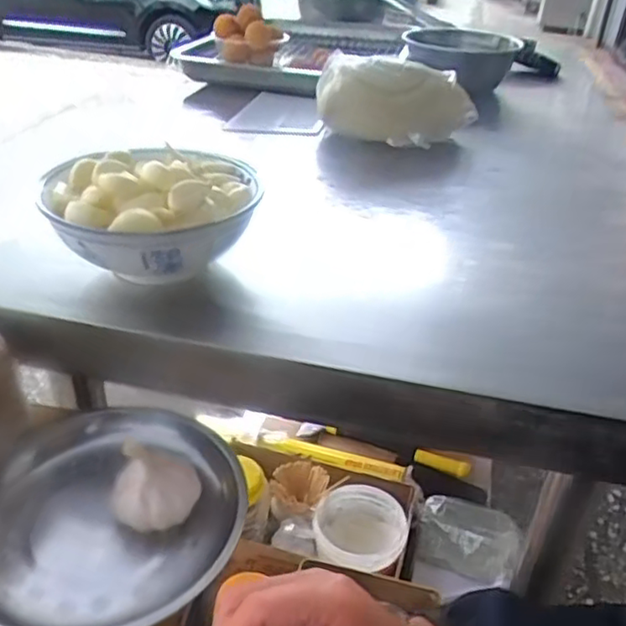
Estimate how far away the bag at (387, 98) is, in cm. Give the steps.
Edges: (316, 86), (477, 118)
True size ≈ 18.6 cm
Apparent size = sqrt((477 - 316)^2 + (118 - 86)^2) = 164 px
Focal length ≈ 640 px
Distance = focal length * true size / apparent size = 640 * 18.6 / 164 = 72.6 cm
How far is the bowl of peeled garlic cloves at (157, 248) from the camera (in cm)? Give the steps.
Edges: (36, 205), (264, 191)
True size ≈ 16.7 cm
Apparent size = sqrt((264 - 36)^2 + (205 - 191)^2) = 228 px
Distance = focal length * true size / apparent size = 640 * 16.7 / 228 = 46.9 cm
